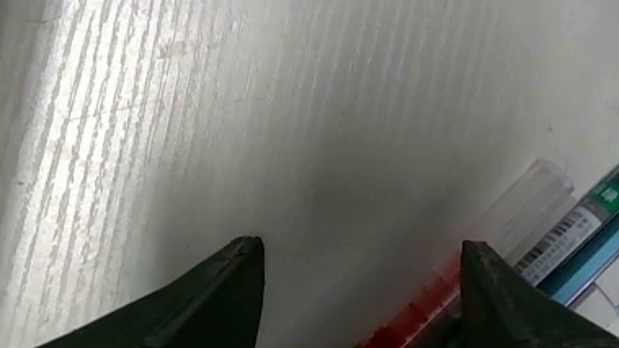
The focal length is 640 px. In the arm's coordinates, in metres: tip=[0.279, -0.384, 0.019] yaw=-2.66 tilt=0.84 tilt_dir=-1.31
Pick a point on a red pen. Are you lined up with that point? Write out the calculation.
Red pen: at (402, 340)
Spot straight below the gripper: (352, 249)
Error right in the image ≈ 0.013 m
Error up in the image ≈ -0.023 m
Image right, in the arm's axes = (cos(yaw), sin(yaw)) = (cos(-2.66), sin(-2.66)) = (-0.886, -0.463)
Image up, in the arm's axes = (-sin(yaw), cos(yaw)) = (0.463, -0.886)
Move = error right × image right + error up × image up = 0.013 × (-0.886, -0.463) + (-0.023) × (0.463, -0.886) = (-0.022, 0.014) m
Target = tip + move = (0.279, -0.384) + (-0.022, 0.014) = (0.257, -0.370) m
Length of the move = √((-0.022)² + 0.014²) = 0.026 m
Lined up (within 0.02 m)? 0.026 ≥ 0.02, so no
